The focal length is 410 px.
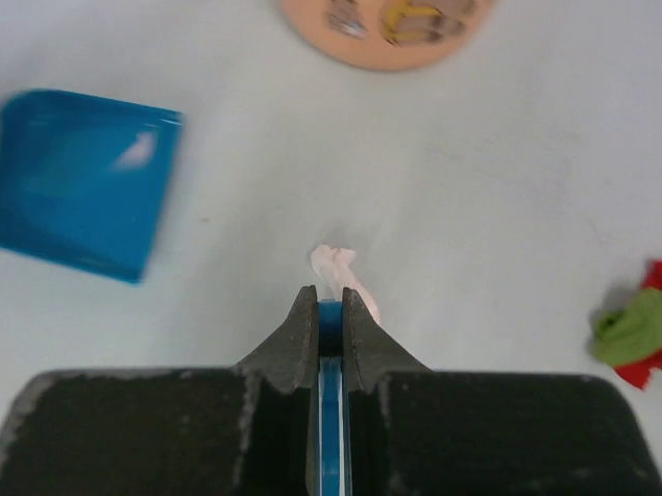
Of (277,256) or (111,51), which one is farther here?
(111,51)

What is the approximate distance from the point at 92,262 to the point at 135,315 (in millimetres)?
50

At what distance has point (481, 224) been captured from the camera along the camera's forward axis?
321mm

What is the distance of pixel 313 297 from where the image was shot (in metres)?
0.131

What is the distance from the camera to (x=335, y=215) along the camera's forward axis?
1.031 feet

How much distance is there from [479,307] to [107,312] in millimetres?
263

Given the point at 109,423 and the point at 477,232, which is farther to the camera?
the point at 477,232

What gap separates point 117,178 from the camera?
0.308 metres

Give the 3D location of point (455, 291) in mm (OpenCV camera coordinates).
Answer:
(92, 32, 302)

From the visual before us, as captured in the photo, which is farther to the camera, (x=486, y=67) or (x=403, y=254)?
(x=486, y=67)

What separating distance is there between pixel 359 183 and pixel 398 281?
8.4 centimetres

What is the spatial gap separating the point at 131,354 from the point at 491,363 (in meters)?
0.247

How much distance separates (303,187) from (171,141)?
10.9 centimetres

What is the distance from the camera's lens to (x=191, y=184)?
1.027 feet

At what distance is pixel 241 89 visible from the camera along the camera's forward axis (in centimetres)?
34.5

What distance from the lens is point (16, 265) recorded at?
0.928 ft

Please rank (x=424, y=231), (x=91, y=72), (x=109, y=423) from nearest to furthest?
(x=109, y=423), (x=424, y=231), (x=91, y=72)

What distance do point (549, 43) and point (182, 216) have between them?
379 mm

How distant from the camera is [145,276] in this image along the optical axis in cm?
28.7

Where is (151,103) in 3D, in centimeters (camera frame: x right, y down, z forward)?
(-14.7, -11.8, 33.4)

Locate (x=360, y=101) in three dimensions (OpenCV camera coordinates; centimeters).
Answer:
(2.5, -12.6, 35.0)

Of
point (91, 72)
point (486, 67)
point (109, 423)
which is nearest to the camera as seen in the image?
point (109, 423)

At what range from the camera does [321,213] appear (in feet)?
1.029
